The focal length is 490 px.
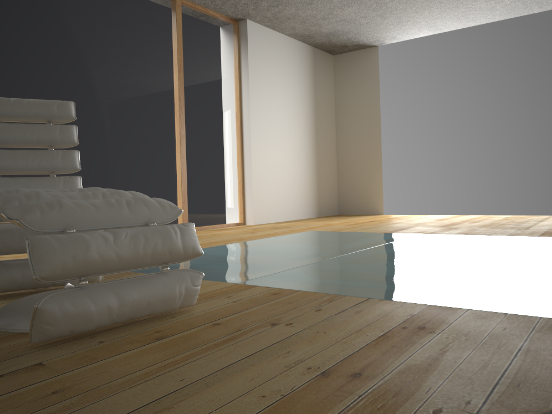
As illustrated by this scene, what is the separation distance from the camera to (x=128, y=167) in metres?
4.57

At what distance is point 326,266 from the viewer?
2.55 metres

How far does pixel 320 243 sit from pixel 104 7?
2.87 m

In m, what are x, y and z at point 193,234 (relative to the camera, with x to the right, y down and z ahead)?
(-0.28, 0.09, 1.67)

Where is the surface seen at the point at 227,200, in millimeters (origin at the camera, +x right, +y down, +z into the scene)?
(-562, -72, 5695)

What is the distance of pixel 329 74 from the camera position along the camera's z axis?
290 inches

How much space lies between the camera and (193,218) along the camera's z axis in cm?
524

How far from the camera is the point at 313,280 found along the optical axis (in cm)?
218

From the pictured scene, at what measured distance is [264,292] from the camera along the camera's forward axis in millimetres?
1966

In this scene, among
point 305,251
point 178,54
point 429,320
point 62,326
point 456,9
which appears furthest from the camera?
point 456,9

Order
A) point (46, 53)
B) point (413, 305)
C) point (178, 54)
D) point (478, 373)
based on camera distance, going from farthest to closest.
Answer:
1. point (178, 54)
2. point (46, 53)
3. point (413, 305)
4. point (478, 373)

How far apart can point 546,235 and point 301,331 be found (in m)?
3.00

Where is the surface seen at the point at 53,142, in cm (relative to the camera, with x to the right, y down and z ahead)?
(-125, -36, 275)

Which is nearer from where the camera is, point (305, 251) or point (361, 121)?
point (305, 251)

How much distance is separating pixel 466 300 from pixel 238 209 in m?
4.30

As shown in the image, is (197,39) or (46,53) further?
(197,39)

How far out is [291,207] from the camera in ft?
21.4

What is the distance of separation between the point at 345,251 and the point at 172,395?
2.25 meters

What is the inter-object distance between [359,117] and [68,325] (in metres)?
6.40

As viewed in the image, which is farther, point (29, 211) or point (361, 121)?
point (361, 121)

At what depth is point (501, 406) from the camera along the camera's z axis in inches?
35.4

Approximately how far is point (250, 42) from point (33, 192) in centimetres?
466

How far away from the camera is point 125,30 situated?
4.54m
